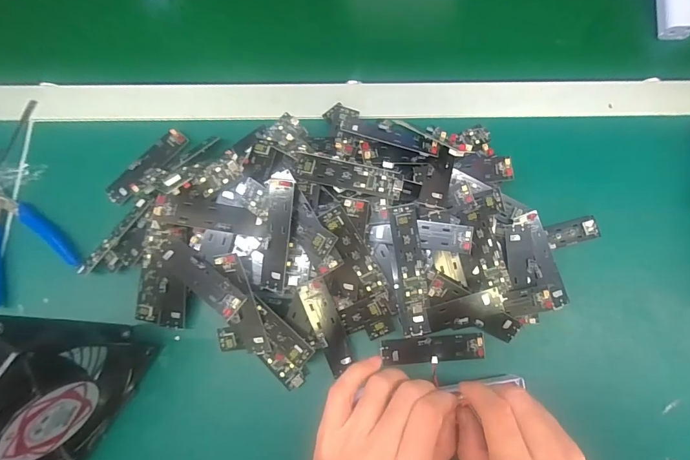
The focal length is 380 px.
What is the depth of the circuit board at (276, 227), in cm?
31.5
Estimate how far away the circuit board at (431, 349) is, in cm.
34.1
